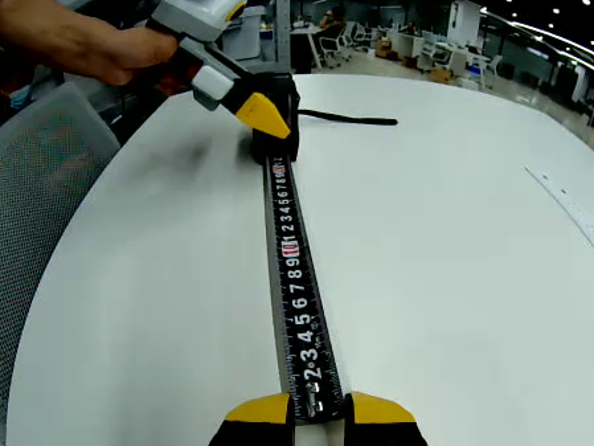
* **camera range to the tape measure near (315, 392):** 11 centimetres
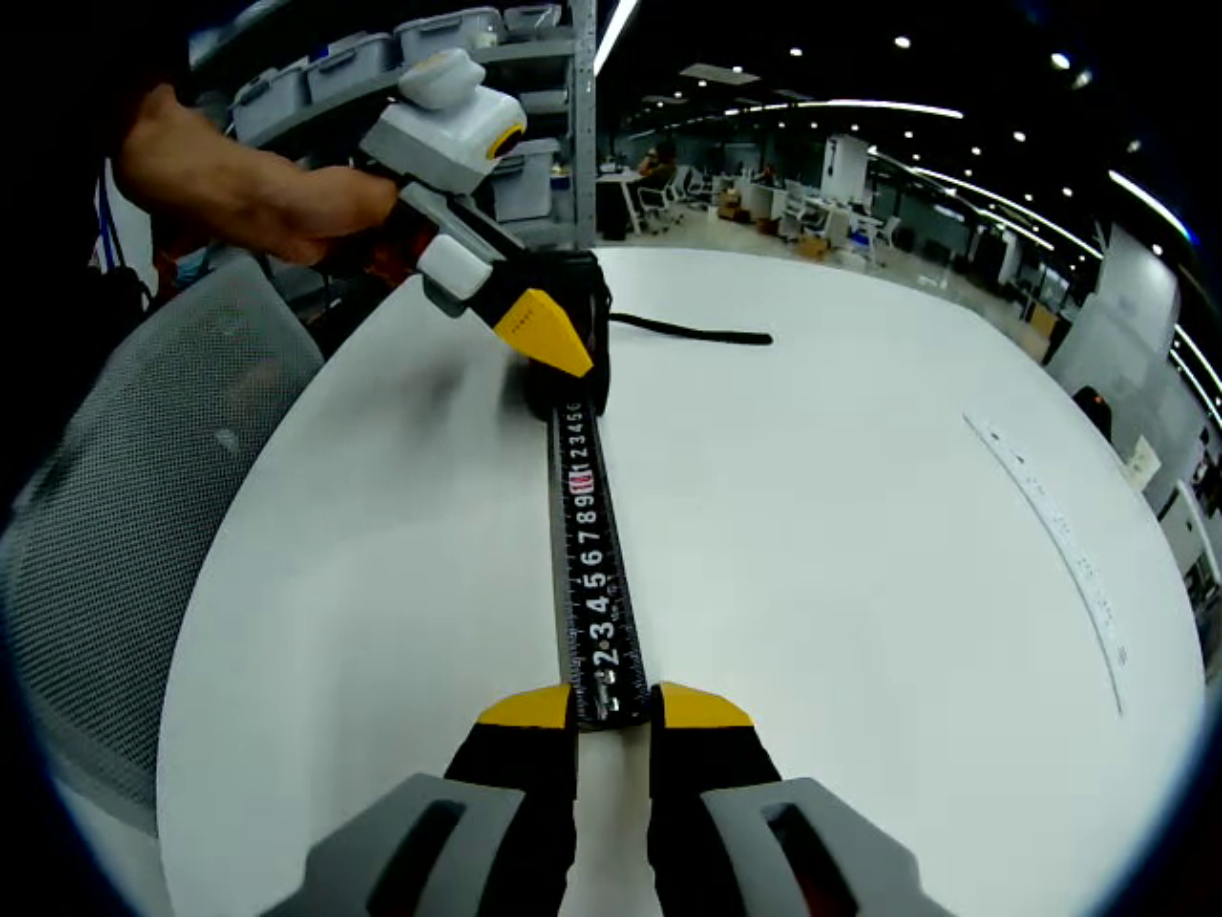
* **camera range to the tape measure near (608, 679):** 11 centimetres
